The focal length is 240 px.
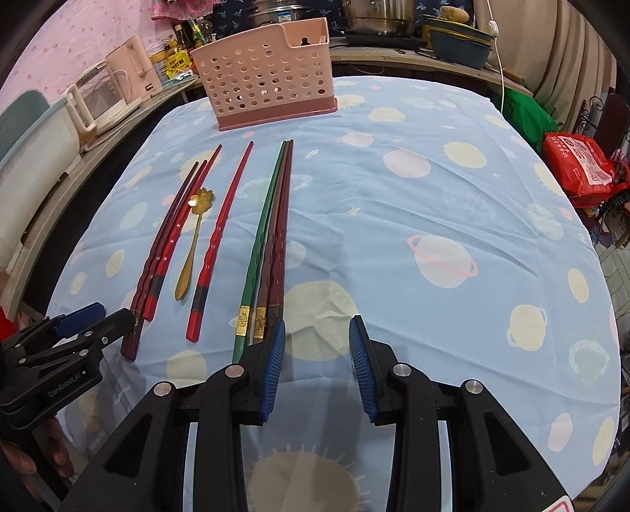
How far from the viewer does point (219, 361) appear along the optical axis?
0.136 meters

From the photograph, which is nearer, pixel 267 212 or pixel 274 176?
pixel 267 212

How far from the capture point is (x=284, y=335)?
123 mm

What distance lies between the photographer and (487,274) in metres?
0.141

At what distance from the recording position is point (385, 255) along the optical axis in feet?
0.525

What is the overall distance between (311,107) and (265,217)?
0.688ft

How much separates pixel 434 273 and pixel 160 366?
20.0 cm

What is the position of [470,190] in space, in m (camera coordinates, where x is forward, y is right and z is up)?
(0.183, 0.141, 0.068)

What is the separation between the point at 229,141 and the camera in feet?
0.941

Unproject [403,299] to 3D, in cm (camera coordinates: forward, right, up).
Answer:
(14.2, 5.3, -2.1)

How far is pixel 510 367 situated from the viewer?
105 millimetres

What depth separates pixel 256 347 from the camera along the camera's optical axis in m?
0.095

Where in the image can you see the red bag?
(579,169)

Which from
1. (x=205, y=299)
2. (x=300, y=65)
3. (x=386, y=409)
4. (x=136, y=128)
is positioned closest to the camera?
(x=386, y=409)

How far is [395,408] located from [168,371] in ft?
0.485

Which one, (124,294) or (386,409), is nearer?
(386,409)

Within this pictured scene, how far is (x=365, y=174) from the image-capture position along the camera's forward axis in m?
0.208

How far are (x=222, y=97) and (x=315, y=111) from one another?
14.0 centimetres
